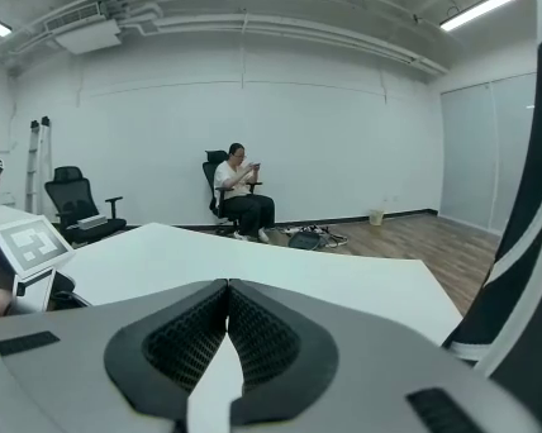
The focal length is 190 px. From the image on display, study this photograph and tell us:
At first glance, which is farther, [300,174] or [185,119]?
[300,174]

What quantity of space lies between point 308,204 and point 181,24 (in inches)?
115.10

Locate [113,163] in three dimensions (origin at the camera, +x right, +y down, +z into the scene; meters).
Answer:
(-2.152, -0.664, 1.990)

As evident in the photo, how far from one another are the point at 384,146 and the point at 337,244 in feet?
6.43

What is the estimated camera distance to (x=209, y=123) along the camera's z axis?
7.189 feet

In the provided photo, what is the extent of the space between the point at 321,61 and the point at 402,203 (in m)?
2.82

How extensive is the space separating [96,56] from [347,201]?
4528mm

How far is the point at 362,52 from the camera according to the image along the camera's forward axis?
242.9 cm

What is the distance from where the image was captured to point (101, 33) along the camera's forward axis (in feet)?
3.43

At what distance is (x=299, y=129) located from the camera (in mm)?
2515

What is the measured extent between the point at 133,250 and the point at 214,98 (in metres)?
2.36

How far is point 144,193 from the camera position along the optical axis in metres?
2.22

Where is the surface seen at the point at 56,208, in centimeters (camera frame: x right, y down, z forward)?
(-195.1, 2.0, 109.7)

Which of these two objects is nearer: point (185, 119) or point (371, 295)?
point (371, 295)

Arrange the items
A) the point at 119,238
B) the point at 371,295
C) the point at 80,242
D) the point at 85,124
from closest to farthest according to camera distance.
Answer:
the point at 371,295, the point at 119,238, the point at 80,242, the point at 85,124

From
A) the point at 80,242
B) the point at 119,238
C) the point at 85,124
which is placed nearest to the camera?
the point at 119,238

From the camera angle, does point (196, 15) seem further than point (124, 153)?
No

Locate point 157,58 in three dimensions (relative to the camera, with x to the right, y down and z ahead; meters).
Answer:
(-1.478, -2.131, 1.736)

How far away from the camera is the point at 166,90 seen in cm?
191.2

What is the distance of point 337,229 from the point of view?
9.249 feet

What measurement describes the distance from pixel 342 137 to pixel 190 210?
2.48 metres

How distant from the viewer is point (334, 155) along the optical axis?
9.017 ft

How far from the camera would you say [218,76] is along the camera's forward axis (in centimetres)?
203.8
